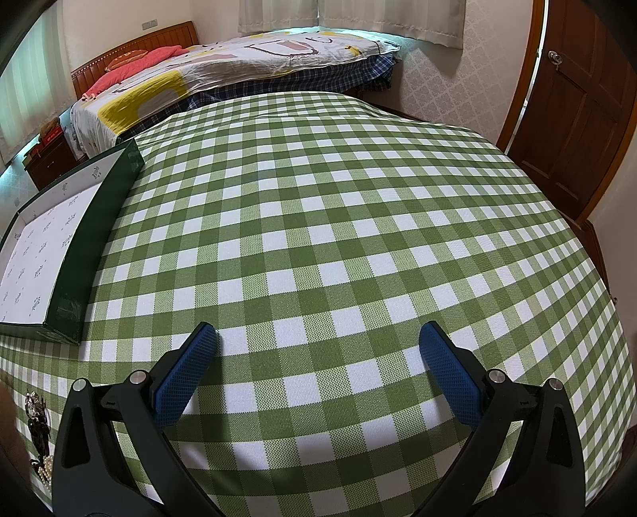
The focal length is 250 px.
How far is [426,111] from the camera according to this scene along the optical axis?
121.5 cm

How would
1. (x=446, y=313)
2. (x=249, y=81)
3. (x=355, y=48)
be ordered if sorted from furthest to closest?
(x=355, y=48) → (x=249, y=81) → (x=446, y=313)

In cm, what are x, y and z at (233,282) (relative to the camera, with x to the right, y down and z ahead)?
(-4.8, 1.5, 13.1)

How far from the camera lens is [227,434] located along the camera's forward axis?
83mm

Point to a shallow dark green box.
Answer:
[100, 223]

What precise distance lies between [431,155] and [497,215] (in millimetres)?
93

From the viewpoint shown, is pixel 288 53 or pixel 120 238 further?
pixel 288 53

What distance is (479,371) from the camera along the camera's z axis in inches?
2.52

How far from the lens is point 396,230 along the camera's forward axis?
0.505 feet

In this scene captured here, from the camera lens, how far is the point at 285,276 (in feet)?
0.44

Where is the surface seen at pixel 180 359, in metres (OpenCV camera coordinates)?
(-0.051, 0.038, 0.074)

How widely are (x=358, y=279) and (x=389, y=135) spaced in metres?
0.18

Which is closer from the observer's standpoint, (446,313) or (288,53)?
(446,313)

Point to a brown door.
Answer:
(577, 100)

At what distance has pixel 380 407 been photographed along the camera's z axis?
0.304ft

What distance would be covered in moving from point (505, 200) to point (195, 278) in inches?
10.58

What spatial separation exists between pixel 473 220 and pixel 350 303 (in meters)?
0.12

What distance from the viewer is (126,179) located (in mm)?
179

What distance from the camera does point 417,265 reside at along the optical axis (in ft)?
0.45

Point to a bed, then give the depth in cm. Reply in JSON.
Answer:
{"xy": [239, 52], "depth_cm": 54.5}
